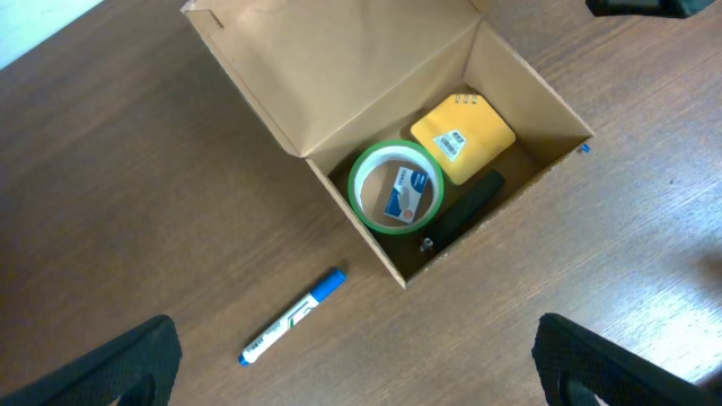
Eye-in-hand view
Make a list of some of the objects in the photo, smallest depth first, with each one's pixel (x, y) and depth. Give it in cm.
- cardboard box: [328, 80], 30.5 cm
- green tape roll: [378, 153], 35.6 cm
- blue whiteboard marker: [287, 321], 37.1 cm
- blue and white eraser: [404, 201], 37.2 cm
- yellow notepad: [464, 133], 37.7 cm

